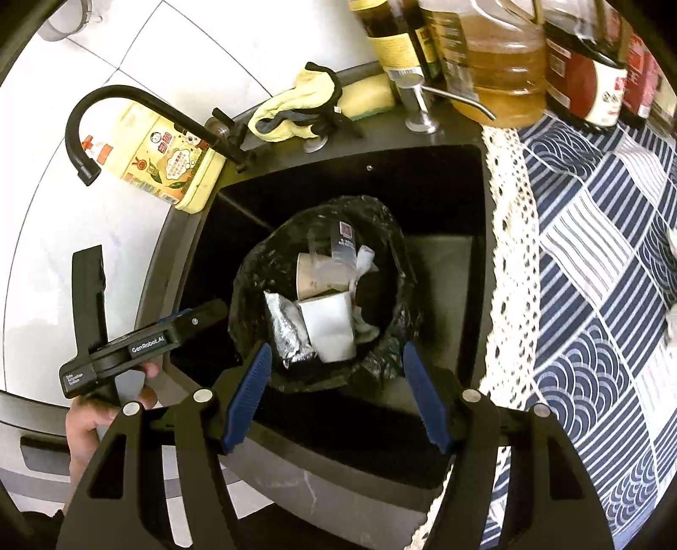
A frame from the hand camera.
depth to the spot at pixel x=452, y=387:
3.1 inches.
the spot at pixel x=301, y=217/the spot at pixel x=454, y=172 farther from lens:
The spot at pixel x=301, y=217.
camera depth of the spot at pixel x=361, y=490:
6.3 inches.
far object the spot at pixel x=382, y=246 vs the spot at pixel x=540, y=206:
The spot at pixel x=382, y=246.
point-to-point distance the spot at pixel x=452, y=387–the spot at pixel x=454, y=172:
9.4 inches.
the spot at pixel x=321, y=256 camera range:
15.4 inches.
